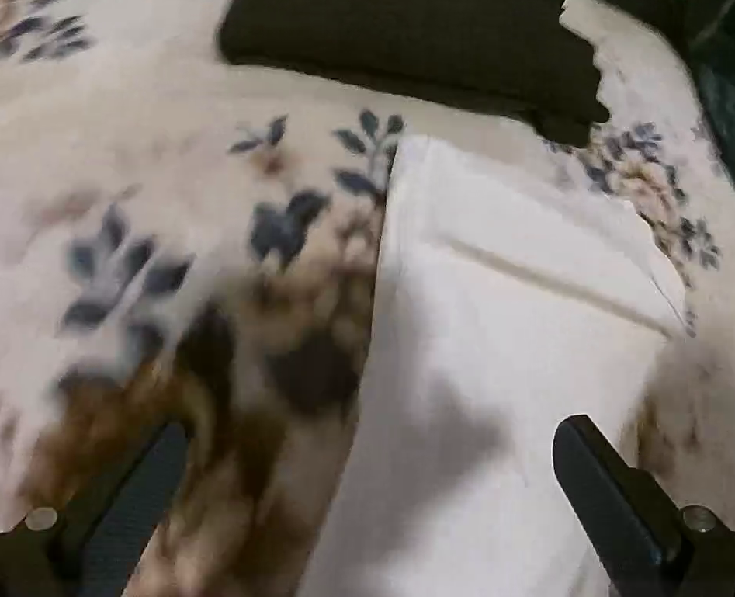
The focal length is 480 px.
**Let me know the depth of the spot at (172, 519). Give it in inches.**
7.1 inches

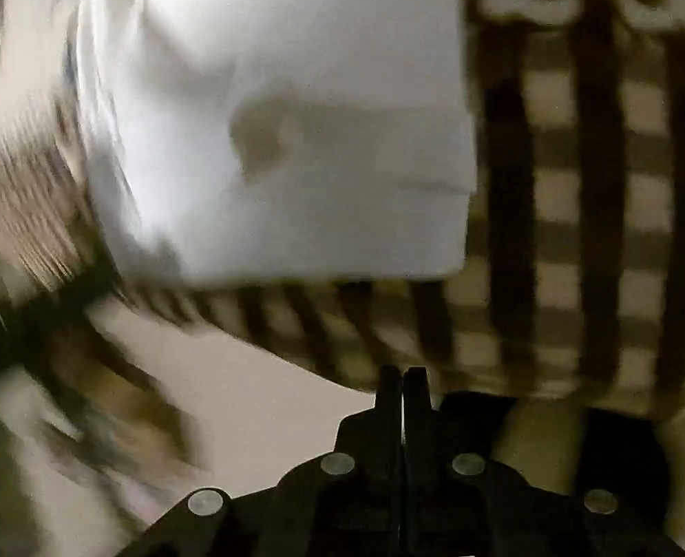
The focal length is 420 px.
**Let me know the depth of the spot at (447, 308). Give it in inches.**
6.0 inches

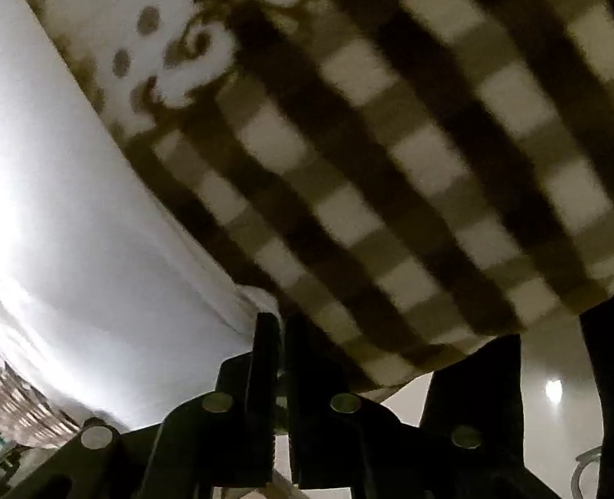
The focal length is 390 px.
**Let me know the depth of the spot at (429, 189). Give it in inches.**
4.1 inches

